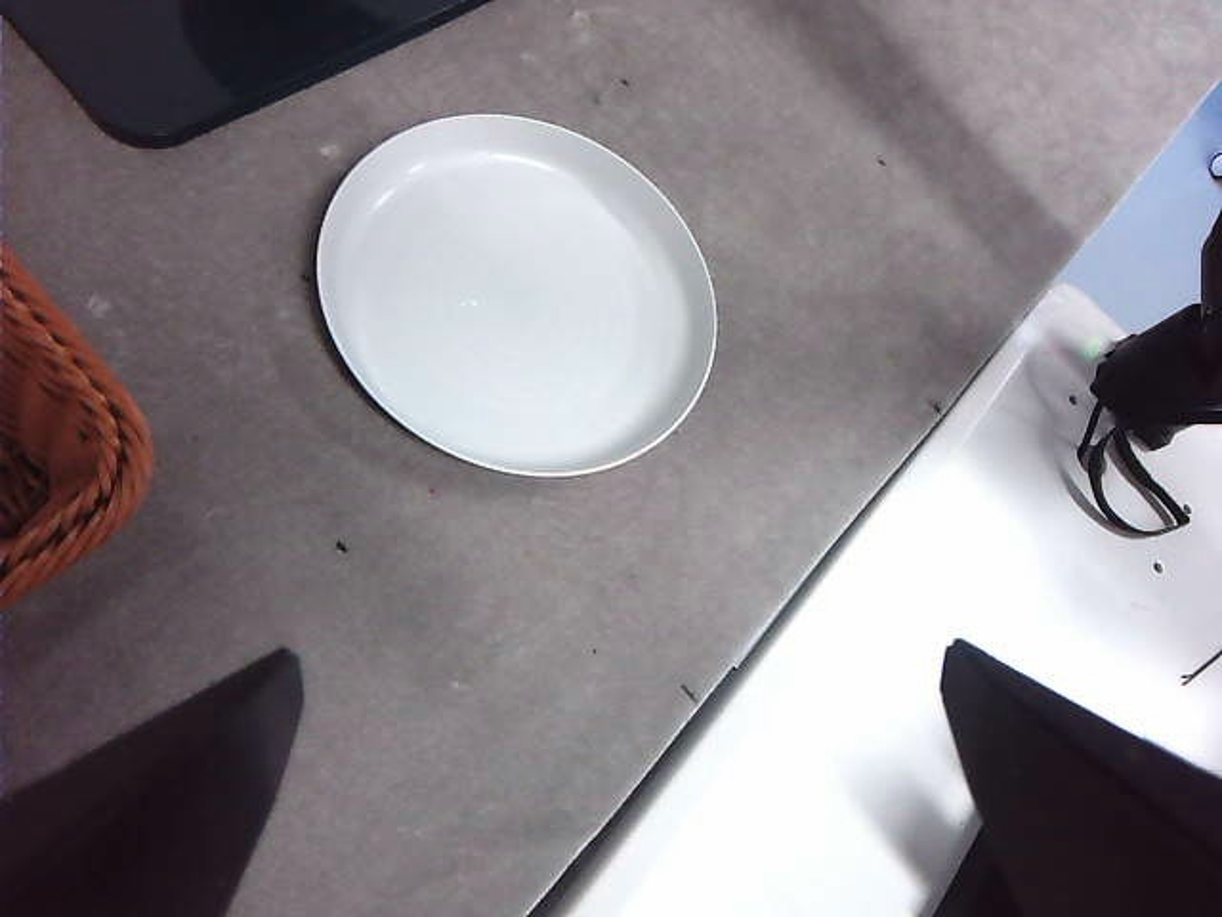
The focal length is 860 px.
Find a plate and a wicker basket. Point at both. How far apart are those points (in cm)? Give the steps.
Plate: pixel (516, 291), depth: about 41.3 cm
Wicker basket: pixel (73, 430), depth: about 28.4 cm
Difference across the image: about 14.6 cm
Depth difference = 41.3 - 28.4 = 12.9 cm
Straight-line distance = sqrt(difference across the image^2 + depth difference^2) = sqrt(14.6^2 + 12.9^2) = 19.5 cm
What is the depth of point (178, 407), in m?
0.348
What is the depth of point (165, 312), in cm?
35.9
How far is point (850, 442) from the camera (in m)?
0.455
